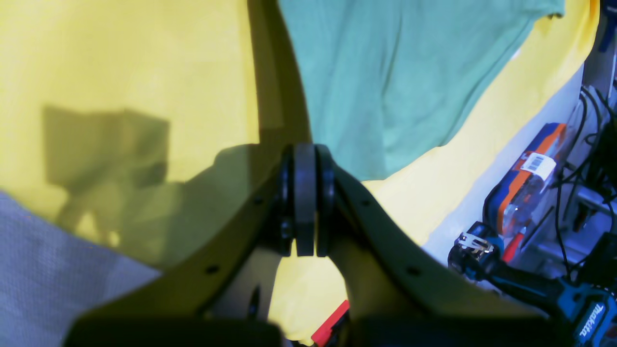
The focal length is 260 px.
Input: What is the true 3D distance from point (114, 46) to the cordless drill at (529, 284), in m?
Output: Somewhere around 0.507 metres.
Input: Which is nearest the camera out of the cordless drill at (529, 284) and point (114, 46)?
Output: Point (114, 46), it seems.
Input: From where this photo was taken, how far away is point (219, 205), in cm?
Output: Around 14.9 centimetres.
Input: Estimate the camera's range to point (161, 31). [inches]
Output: Approximately 4.1 inches.
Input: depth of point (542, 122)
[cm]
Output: Roughly 42.9 centimetres from the viewpoint.
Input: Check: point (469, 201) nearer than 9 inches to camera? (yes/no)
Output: no
